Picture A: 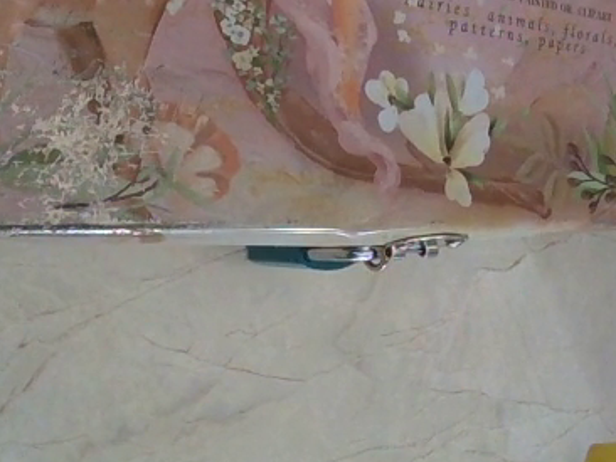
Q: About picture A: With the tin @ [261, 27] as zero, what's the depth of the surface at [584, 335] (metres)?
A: approximately 0.18m
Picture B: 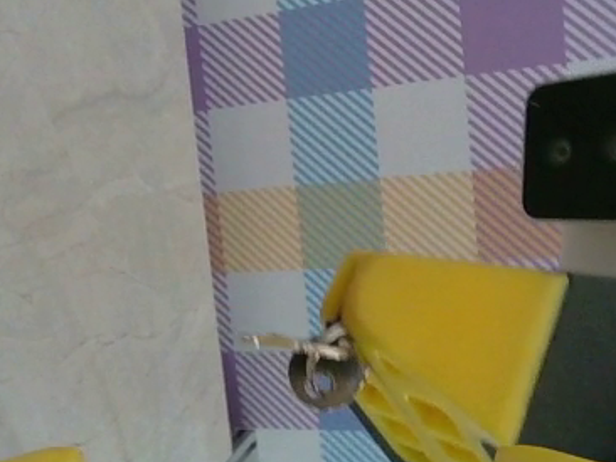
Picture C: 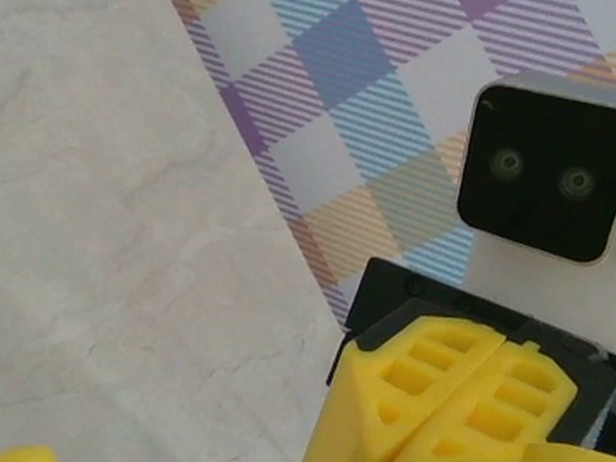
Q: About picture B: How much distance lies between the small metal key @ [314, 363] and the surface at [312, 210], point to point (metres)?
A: approximately 0.56m
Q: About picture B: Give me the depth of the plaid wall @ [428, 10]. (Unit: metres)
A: approximately 0.63m
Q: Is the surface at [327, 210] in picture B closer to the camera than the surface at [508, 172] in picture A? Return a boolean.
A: false
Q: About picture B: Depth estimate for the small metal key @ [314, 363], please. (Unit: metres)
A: approximately 0.13m
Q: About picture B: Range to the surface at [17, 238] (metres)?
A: approximately 0.40m
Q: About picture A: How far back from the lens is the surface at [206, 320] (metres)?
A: approximately 0.21m
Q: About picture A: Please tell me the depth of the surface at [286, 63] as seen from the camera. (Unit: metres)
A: approximately 0.13m
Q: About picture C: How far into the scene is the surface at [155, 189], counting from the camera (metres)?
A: approximately 0.57m
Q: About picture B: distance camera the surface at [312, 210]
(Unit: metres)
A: approximately 0.68m
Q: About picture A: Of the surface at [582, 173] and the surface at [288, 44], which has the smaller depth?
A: the surface at [288, 44]
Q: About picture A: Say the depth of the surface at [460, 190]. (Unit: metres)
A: approximately 0.15m
